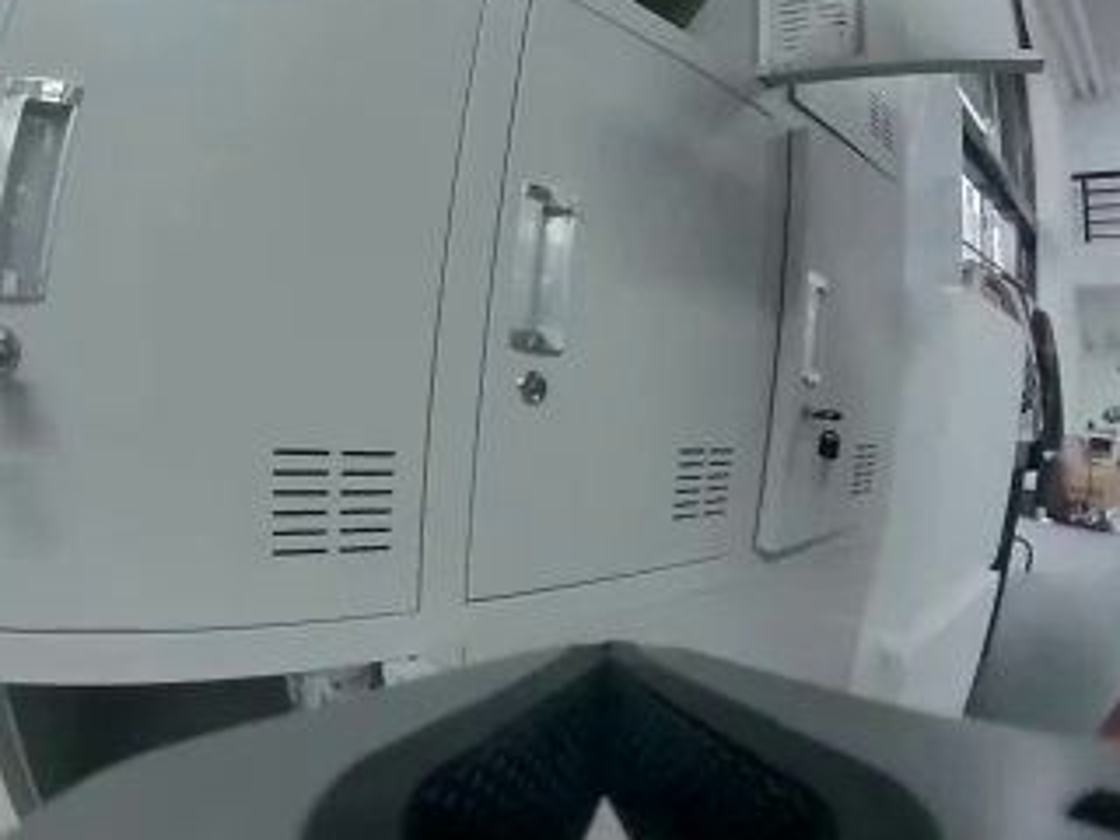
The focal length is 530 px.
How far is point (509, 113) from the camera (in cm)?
30.7
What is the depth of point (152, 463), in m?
0.21
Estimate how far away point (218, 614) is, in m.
0.23
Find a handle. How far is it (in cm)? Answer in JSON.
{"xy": [544, 218], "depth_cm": 32.8}
